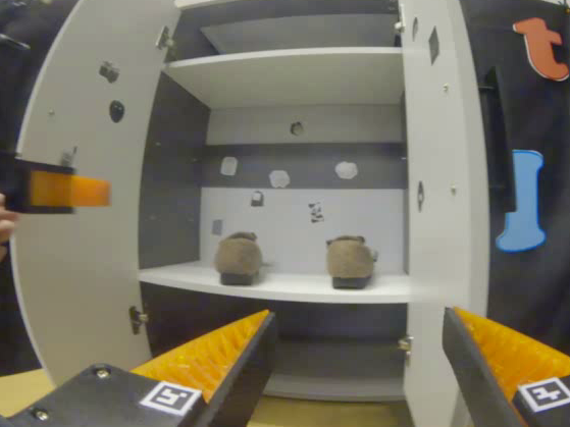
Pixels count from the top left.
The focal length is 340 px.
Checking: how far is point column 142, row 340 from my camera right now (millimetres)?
I'd estimate 534 mm.
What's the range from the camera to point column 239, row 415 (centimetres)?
9.3 cm.
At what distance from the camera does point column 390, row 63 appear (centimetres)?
51.3 cm or so.
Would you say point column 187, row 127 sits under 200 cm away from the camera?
yes
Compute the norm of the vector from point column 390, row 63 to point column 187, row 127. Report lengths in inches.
My estimate is 18.8 in.
